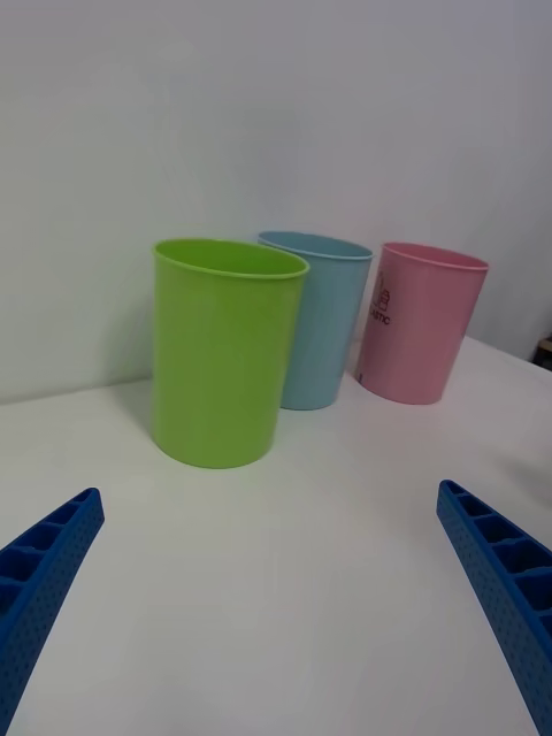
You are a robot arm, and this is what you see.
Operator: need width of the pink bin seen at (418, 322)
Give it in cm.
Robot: About 13.7 centimeters.
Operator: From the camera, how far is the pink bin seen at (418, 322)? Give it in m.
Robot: About 0.609 meters from the camera.
